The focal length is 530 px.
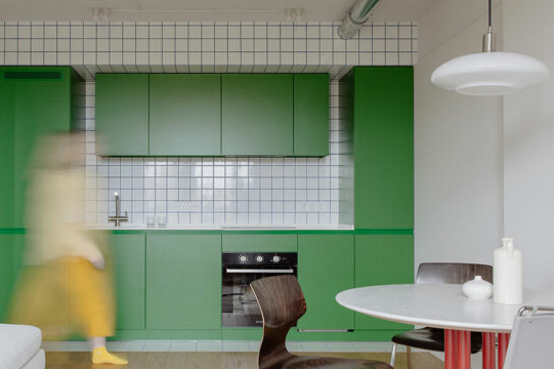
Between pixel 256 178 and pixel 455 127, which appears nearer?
pixel 455 127

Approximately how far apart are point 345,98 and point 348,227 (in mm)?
1146

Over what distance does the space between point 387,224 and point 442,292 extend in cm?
212

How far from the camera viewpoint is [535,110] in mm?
2640

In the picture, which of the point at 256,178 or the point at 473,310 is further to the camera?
the point at 256,178

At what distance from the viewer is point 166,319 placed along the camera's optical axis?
4.19 m

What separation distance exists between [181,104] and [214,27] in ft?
2.22

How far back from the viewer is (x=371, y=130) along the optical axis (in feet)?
14.4

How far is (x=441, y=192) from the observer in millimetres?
3870

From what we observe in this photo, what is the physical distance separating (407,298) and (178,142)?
111 inches

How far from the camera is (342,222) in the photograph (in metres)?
4.74

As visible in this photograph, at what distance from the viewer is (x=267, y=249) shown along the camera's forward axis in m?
4.30

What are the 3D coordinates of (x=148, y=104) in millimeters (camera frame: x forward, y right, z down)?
(4403, -1073, -671)

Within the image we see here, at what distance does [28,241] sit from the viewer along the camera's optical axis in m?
4.06

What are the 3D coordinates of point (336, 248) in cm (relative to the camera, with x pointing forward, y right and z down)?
(433, 48, 52)

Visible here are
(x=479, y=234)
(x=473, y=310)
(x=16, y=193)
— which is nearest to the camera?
(x=473, y=310)

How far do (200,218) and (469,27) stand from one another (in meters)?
2.62

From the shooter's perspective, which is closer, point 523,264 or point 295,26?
point 523,264

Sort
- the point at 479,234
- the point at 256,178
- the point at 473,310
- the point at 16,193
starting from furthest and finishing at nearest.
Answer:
the point at 256,178 > the point at 16,193 > the point at 479,234 > the point at 473,310

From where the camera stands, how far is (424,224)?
4.19 metres

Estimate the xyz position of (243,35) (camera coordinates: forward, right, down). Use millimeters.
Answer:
(4370, -281, -1213)

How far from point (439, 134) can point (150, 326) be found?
2.66 metres

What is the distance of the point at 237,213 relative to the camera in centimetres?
478
